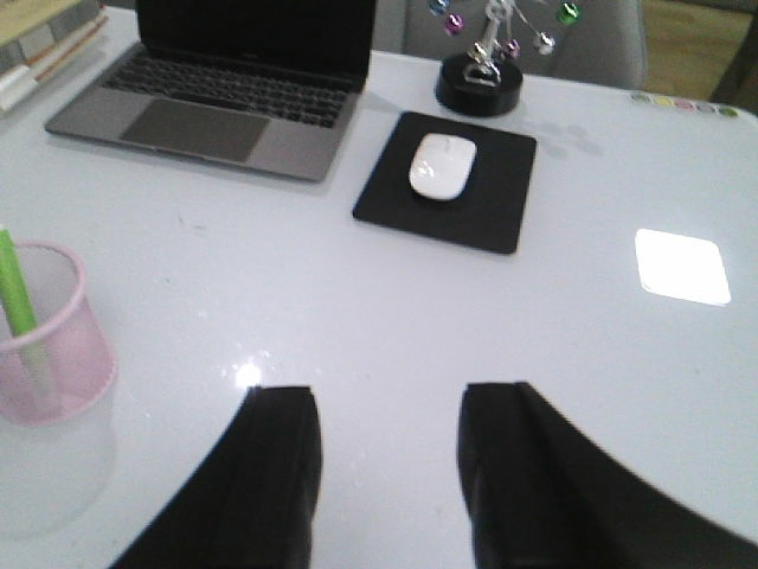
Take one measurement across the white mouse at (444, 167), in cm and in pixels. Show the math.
Physical span ≈ 5.8 cm
Opposite edges: (415, 157), (468, 175)
Span in the image = √((468 − 415)² + (175 − 157)²) = 56 px
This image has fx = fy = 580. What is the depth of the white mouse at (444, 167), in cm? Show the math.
Depth = focal length × physical span / span in the image = 580 × 5.8 / 56 = 60.1 cm
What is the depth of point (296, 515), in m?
0.08
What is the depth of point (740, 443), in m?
0.43
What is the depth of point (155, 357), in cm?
44.6
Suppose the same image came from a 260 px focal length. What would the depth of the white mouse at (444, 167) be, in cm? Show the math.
Depth = focal length × physical span / span in the image = 260 × 5.8 / 56 = 26.9 cm
